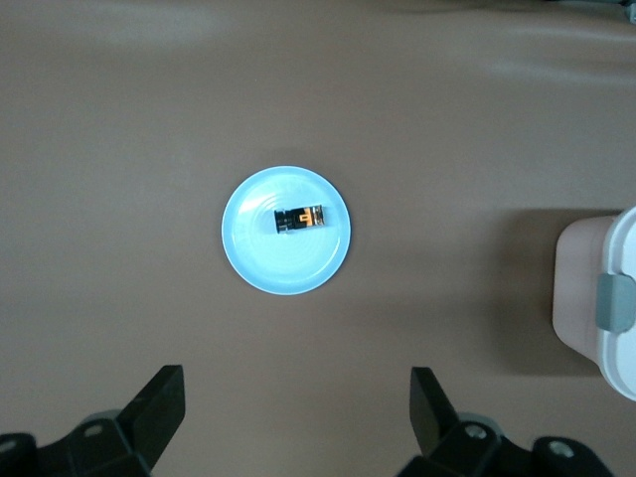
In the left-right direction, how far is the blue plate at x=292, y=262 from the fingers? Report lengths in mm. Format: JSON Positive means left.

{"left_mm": 33}

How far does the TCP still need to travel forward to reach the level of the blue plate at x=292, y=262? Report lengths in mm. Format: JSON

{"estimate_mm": 409}

